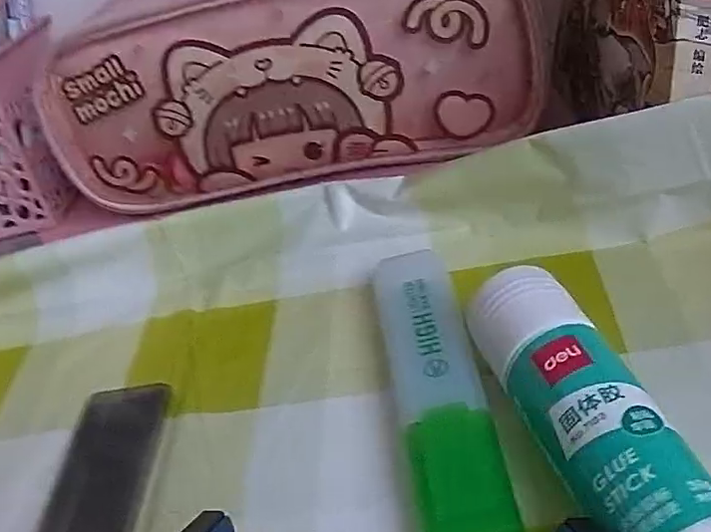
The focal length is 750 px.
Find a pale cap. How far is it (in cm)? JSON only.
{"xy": [523, 310], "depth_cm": 19.2}
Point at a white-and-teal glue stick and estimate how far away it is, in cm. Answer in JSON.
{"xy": [616, 443], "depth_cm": 15.2}
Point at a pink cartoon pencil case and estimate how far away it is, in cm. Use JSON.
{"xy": [297, 75], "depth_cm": 28.8}
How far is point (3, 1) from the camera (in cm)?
30.5
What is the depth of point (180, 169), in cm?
31.7
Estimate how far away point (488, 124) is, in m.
0.308
